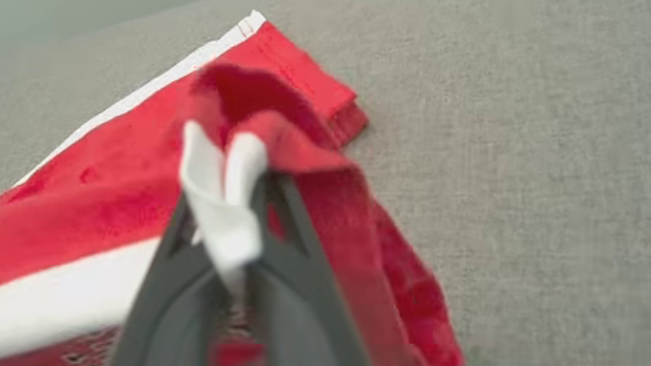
Is the distance from the camera to the spot at pixel (333, 332) greater than the distance to the spot at pixel (519, 202)? (Y/N)
N
Does the camera see the spot at pixel (347, 54) at a greater distance than the spot at pixel (487, 143)? (Y/N)
Y
Distance, the spot at pixel (333, 332) to the spot at pixel (390, 154)? Reply in plain English.
The distance is about 0.213 m.
How far does the camera sit from the spot at pixel (390, 154)? Reply in plain English.
I'd estimate 0.281 m.
From the camera, how far is the spot at pixel (540, 118)? Reply in plain English.
Depth: 0.266 m.
What is the depth value of the spot at pixel (556, 117)? Reply in plain English.
0.263 m or so.
